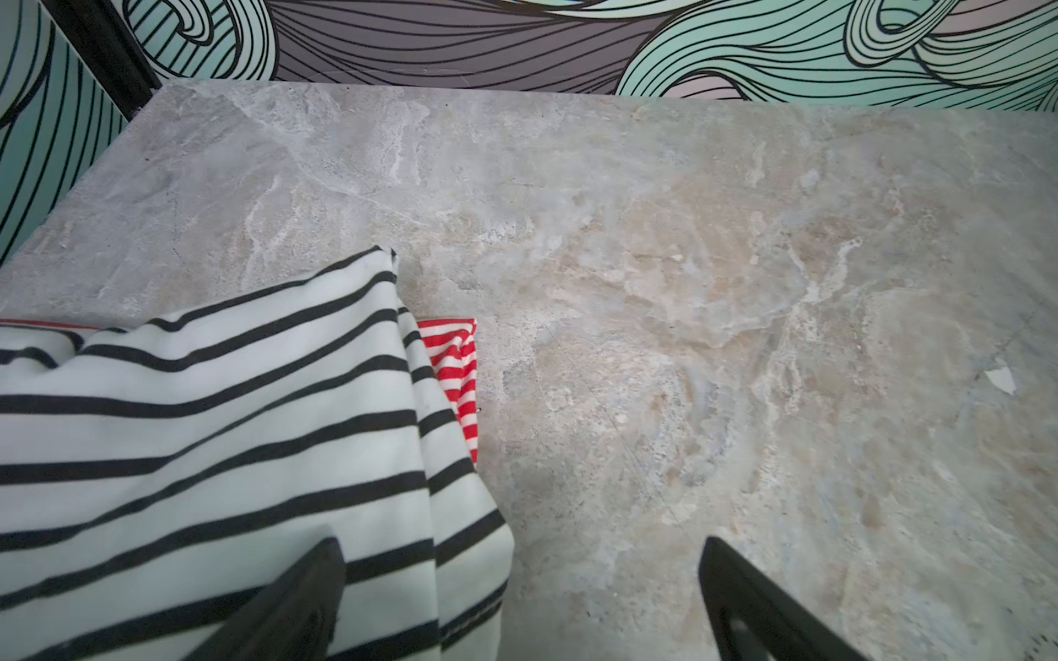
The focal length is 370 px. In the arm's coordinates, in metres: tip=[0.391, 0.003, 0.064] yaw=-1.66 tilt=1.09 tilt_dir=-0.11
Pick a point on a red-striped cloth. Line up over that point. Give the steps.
Red-striped cloth: at (446, 334)
Going straight down, the gripper lands at: (515, 564)
Offset right in the image: about -0.031 m
Offset up in the image: about 0.084 m
Image right, in the arm's axes = (cos(yaw), sin(yaw)) = (cos(-1.66), sin(-1.66)) = (-0.089, -0.996)
Image up, in the arm's axes = (-sin(yaw), cos(yaw)) = (0.996, -0.089)
Move = offset right * image right + offset up * image up = -0.031 * (-0.089, -0.996) + 0.084 * (0.996, -0.089) = (0.086, 0.023) m
Target = tip + move = (0.391, 0.003) + (0.086, 0.023) = (0.477, 0.026) m
Length of the move = sqrt(0.086^2 + 0.023^2) = 0.089 m
Lined up before moving (within 0.02 m)? 0.089 >= 0.02, so no
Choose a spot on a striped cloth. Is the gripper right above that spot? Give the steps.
Striped cloth: at (233, 432)
Going straight down, the gripper lands at: (515, 564)
Offset right in the image: about -0.089 m
Offset up in the image: about 0.033 m
Image right, in the arm's axes = (cos(yaw), sin(yaw)) = (cos(-1.66), sin(-1.66)) = (-0.089, -0.996)
Image up, in the arm's axes = (-sin(yaw), cos(yaw)) = (0.996, -0.089)
Move = offset right * image right + offset up * image up = -0.089 * (-0.089, -0.996) + 0.033 * (0.996, -0.089) = (0.041, 0.086) m
Target = tip + move = (0.391, 0.003) + (0.041, 0.086) = (0.432, 0.089) m
Length of the move = sqrt(0.041^2 + 0.086^2) = 0.095 m
Lined up (within 0.02 m)? 0.095 >= 0.02, so no
